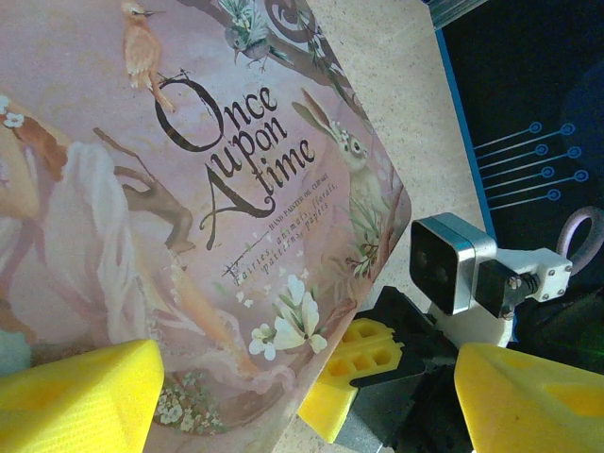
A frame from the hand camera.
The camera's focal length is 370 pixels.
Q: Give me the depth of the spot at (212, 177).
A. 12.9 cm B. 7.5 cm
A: A
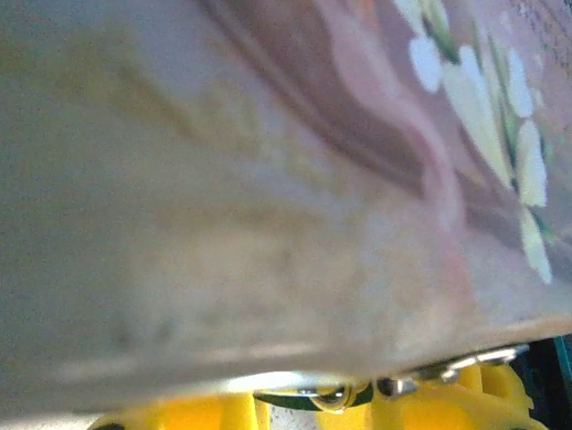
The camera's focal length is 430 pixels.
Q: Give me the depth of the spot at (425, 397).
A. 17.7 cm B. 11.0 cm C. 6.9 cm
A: C
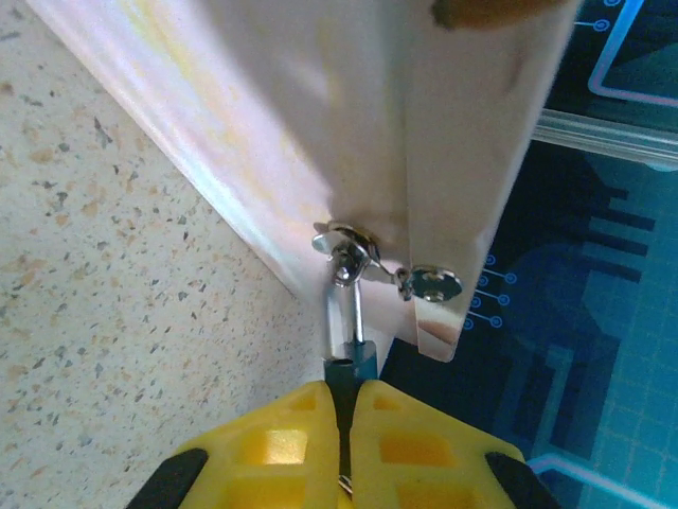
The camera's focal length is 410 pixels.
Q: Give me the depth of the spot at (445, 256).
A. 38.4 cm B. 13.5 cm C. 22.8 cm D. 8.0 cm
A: D
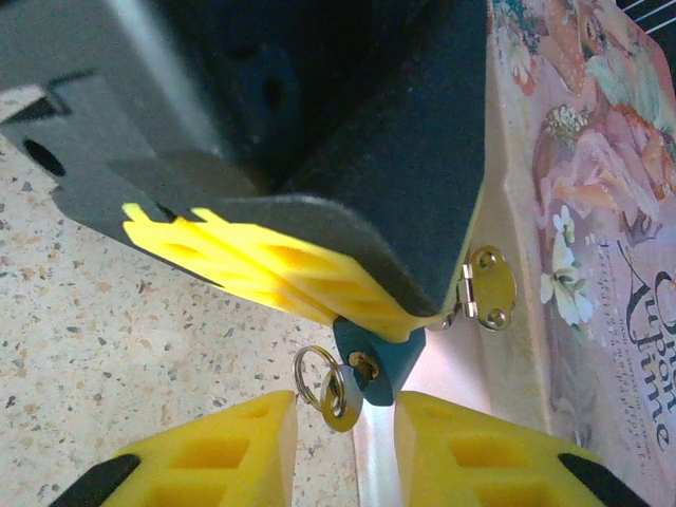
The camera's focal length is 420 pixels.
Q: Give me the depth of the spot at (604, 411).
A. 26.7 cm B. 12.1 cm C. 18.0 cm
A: B
